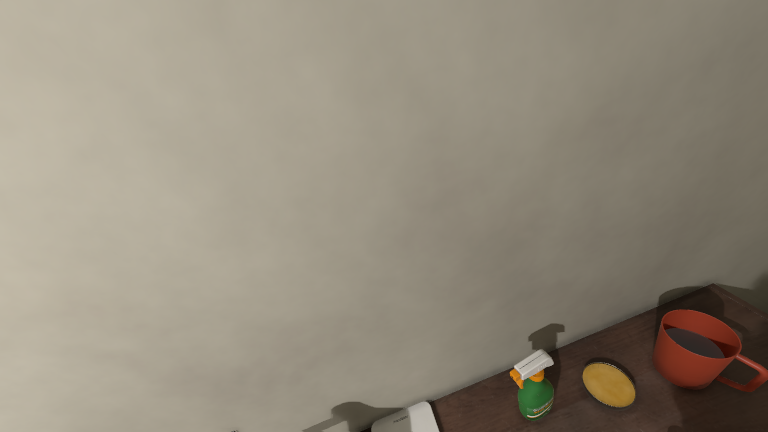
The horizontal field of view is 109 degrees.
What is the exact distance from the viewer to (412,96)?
0.356 meters

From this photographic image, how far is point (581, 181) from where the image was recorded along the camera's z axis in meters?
0.490

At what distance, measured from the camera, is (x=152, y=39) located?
0.274 m

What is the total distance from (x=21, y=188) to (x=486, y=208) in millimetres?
603

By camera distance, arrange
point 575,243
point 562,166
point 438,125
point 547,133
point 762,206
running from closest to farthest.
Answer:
point 438,125
point 547,133
point 562,166
point 575,243
point 762,206

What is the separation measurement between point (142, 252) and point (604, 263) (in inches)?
34.02

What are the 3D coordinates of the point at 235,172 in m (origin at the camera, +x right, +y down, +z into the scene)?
(-0.189, -0.055, 0.354)

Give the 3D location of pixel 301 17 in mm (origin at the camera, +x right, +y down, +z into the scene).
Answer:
(-87, -208, 292)

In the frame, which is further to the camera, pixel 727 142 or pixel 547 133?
pixel 727 142

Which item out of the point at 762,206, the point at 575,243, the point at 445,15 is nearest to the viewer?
the point at 445,15

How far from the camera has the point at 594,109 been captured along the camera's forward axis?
42.4 cm

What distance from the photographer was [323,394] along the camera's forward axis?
0.635m

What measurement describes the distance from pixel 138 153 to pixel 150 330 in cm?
29.7

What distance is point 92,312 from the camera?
405mm

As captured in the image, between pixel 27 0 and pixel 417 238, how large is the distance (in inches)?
19.31

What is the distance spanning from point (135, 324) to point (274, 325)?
0.666ft

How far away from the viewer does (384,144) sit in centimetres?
37.9

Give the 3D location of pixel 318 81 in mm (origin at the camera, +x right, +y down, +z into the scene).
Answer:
(-76, -157, 324)

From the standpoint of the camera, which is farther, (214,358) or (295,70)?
(214,358)

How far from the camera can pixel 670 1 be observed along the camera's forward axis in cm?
36.9

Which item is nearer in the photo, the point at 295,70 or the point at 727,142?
the point at 295,70

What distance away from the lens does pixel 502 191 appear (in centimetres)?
46.3

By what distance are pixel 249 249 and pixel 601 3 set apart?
1.884 ft
